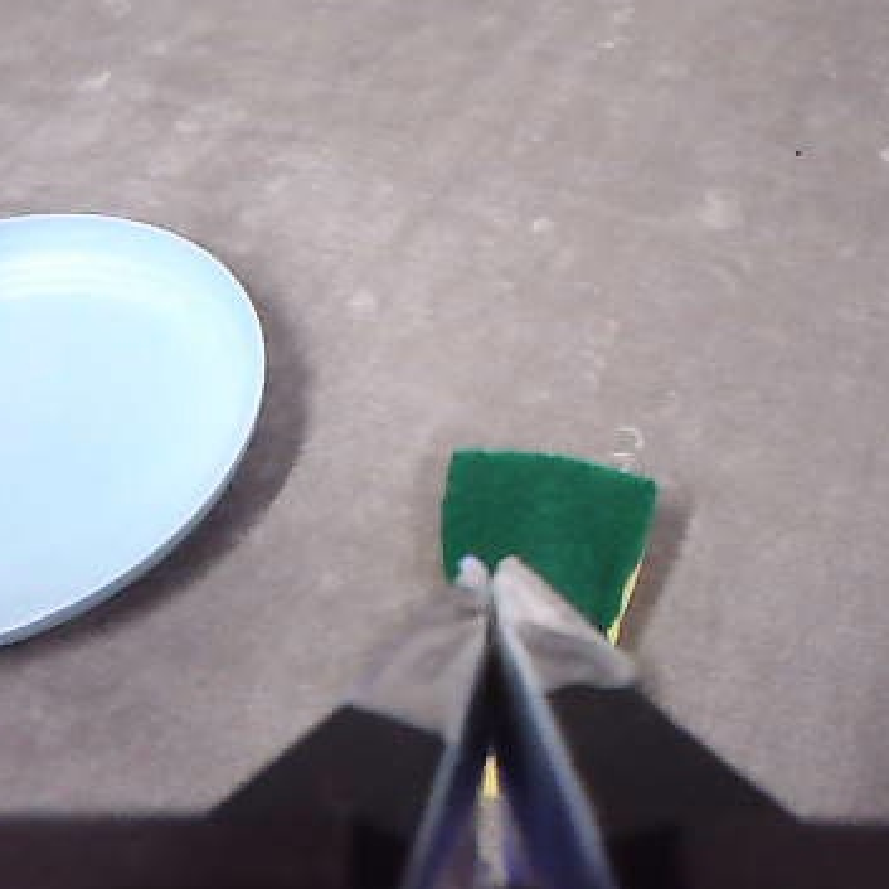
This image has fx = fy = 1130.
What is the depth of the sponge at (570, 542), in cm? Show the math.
Real size ~ 6.4 cm
Endpoints: (441, 505), (642, 563)
Apparent size = sqrt((642 - 441)**2 + (563 - 505)**2) = 209 px
Depth = focal length * real size / apparent size = 1130 * 6.4 / 209 = 34.6 cm
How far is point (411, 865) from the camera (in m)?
0.078
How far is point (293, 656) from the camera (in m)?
0.357
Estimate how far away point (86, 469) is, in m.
0.404
